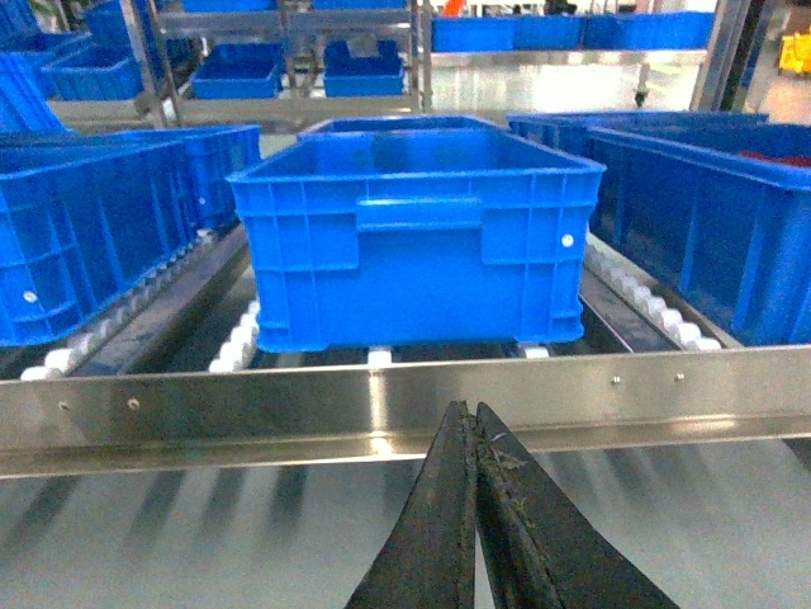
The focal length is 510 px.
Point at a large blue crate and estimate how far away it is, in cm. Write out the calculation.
Position in the image: (398, 237)
Opposite edges: (250, 245), (585, 232)
Size in pixels = √((585 − 250)² + (245 − 232)²) = 335 px
True size ≈ 29.0 cm
Distance = focal length × true size ÷ size in pixels = 510 × 29.0 ÷ 335 = 44.1 cm
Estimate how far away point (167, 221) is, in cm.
76.5
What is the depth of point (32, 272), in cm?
48.3
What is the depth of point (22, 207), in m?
0.46
